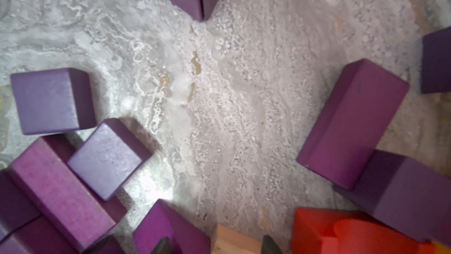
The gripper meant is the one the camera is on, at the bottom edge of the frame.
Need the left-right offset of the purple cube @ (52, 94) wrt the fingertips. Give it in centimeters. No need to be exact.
Left by 8 centimeters.
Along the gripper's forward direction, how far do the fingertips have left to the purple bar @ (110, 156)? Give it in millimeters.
22 millimeters.
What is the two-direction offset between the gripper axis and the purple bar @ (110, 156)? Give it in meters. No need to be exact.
Left by 0.05 meters / up by 0.04 meters.
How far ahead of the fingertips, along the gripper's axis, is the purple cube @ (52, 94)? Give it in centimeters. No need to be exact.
3 centimeters.
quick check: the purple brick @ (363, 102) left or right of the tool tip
Right.
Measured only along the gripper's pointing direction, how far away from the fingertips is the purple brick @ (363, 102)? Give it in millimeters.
32 millimeters.
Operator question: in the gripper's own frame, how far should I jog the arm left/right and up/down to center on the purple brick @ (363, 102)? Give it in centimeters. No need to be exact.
Right by 8 centimeters / up by 6 centimeters.
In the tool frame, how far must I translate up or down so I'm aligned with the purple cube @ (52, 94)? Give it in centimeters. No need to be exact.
Up by 6 centimeters.
